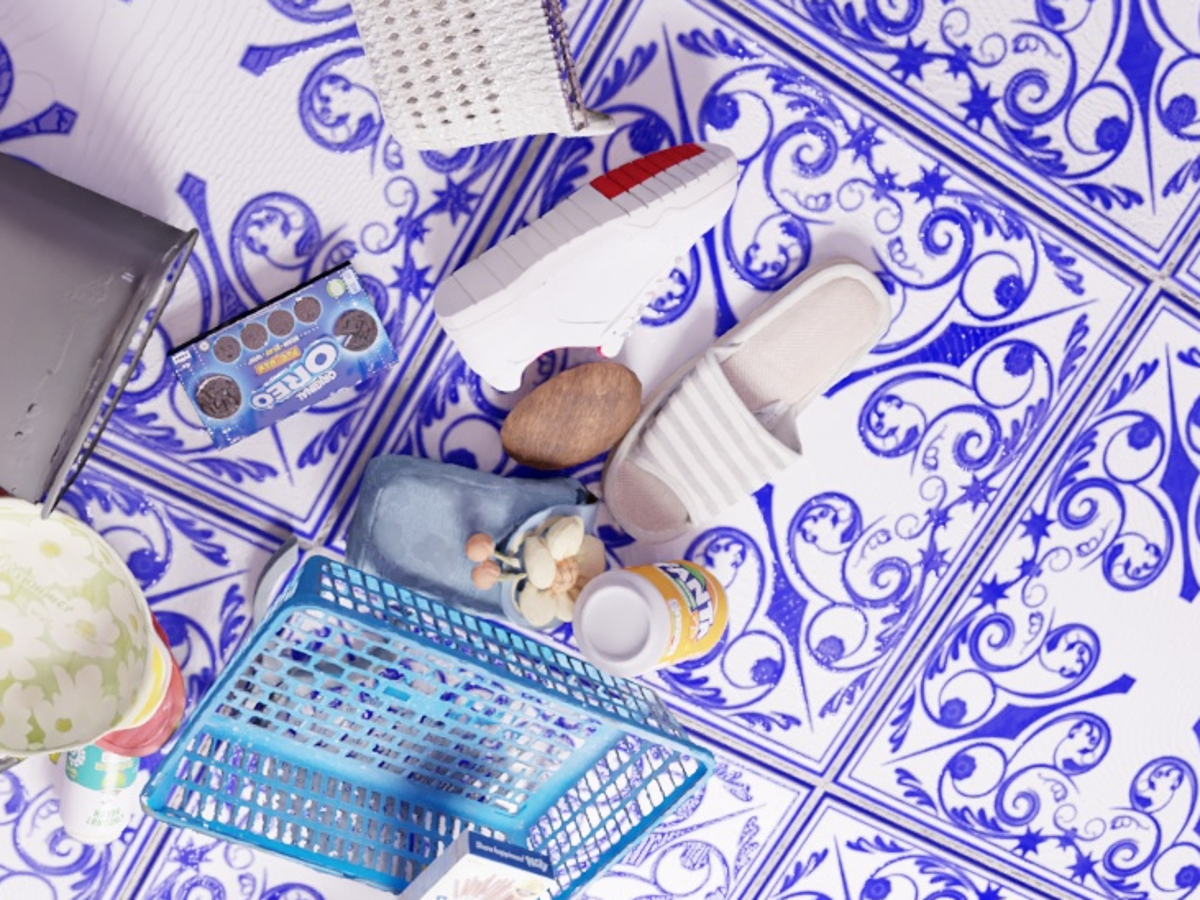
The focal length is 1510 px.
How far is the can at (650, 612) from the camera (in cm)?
114.8
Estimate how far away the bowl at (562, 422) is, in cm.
112.2
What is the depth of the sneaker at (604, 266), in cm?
108.8
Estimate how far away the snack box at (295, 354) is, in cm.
109.3
